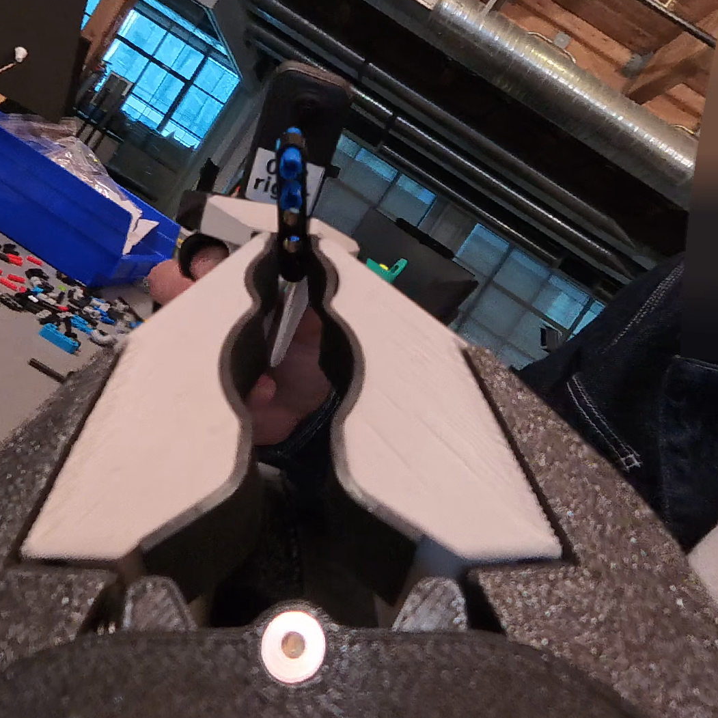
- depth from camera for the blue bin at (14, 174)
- Around 54.8 centimeters
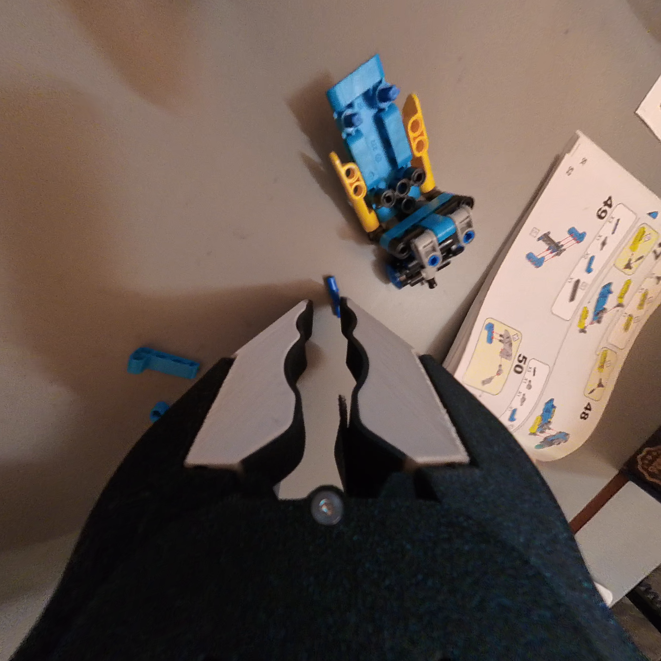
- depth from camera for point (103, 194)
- Around 12.8 centimeters
